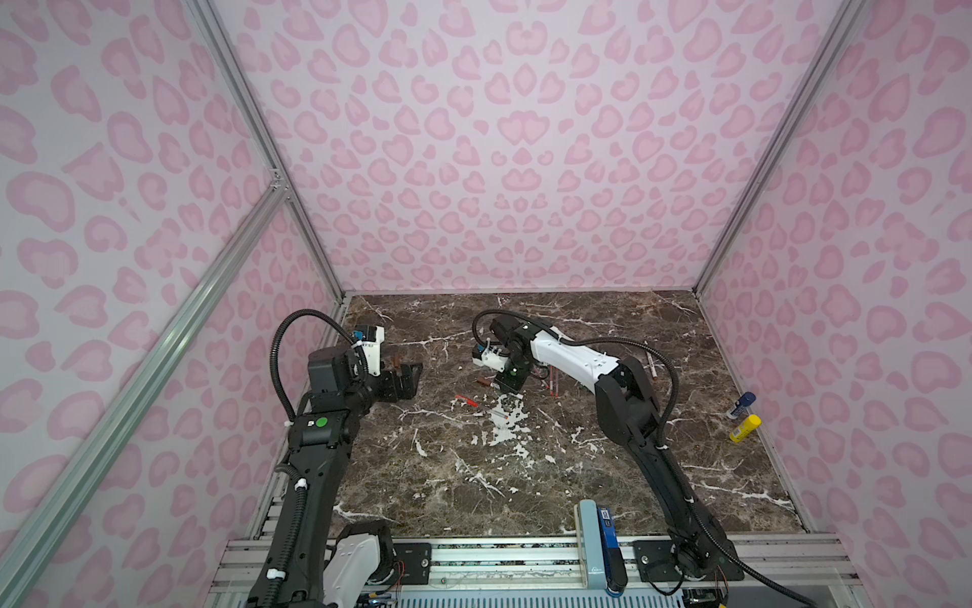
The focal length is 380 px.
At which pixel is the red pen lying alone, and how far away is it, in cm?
(459, 396), 98.5 cm
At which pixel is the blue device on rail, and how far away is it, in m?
(610, 552), 0.721 m
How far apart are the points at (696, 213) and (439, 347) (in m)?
0.82
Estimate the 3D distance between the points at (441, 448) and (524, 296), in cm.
54.4
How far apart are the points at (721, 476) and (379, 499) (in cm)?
76.9
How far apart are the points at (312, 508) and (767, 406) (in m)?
1.06
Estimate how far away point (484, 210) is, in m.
1.05
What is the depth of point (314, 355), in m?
0.59
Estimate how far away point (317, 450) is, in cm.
50.8
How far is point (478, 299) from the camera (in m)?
1.22
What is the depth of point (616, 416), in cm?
60.8
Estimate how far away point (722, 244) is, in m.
1.10
